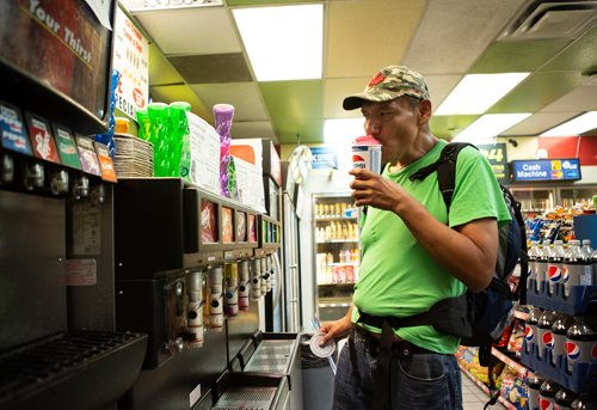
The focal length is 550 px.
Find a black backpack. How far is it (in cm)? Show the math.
Pixel: (498, 291)
Edge pixels: (467, 145), (493, 403)
Apparent span = √((493 - 467)² + (403 - 145)²) = 259 px
Real span ≈ 72.7 cm
Distance = focal length · real span / apparent span = 550 · 72.7 / 259 = 154.4 cm
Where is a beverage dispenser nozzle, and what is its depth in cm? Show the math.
Pixel: (195, 308)
Edge pixels: (195, 271), (195, 347)
Apparent span = 347 - 271 = 76 px
Real span ≈ 19.6 cm
Distance = focal length · real span / apparent span = 550 · 19.6 / 76 = 141.8 cm
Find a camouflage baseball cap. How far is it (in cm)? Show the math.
Pixel: (389, 87)
Edge pixels: (344, 99), (423, 78)
Apparent span = √((423 - 344)² + (99 - 78)²) = 82 px
Real span ≈ 22.4 cm
Distance = focal length · real span / apparent span = 550 · 22.4 / 82 = 150.2 cm
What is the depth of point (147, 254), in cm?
130.7
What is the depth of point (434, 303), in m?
1.436
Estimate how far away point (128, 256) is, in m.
1.314
